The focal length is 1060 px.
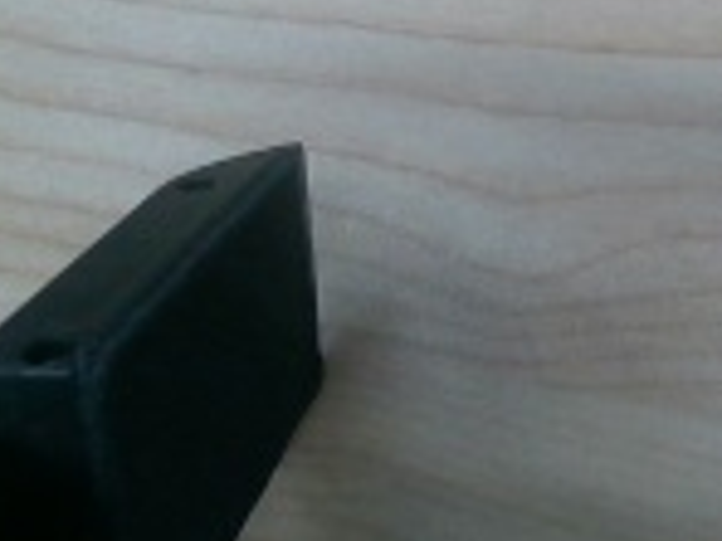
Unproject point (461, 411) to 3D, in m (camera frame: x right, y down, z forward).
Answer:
(0.010, 0.014, 0.107)

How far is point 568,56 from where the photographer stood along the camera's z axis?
0.391ft

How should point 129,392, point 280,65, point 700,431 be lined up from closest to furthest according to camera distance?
point 129,392 < point 700,431 < point 280,65

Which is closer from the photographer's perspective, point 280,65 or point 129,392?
point 129,392

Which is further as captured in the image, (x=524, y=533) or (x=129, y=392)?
(x=524, y=533)

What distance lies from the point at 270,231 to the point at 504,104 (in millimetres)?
43

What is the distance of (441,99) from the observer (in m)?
0.12

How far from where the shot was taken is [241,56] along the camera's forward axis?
12.8cm

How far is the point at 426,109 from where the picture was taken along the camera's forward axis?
0.395 feet

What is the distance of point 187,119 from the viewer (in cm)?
12.6

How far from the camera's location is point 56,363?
6.8 centimetres

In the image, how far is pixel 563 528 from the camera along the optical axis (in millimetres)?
101

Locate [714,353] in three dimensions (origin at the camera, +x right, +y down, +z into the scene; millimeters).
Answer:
(35, 9, 103)

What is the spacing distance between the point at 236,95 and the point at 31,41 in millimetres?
27

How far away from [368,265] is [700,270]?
1.37 inches

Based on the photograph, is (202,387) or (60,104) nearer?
(202,387)

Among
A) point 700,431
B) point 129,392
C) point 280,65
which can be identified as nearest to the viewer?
point 129,392

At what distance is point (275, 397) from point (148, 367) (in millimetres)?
18

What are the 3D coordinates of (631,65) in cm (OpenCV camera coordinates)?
(3.1, -2.3, 11.7)

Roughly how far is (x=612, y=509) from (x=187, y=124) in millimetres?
63

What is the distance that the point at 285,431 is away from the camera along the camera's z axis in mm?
104

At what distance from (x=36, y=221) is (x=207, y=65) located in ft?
0.08

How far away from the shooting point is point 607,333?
0.11 meters
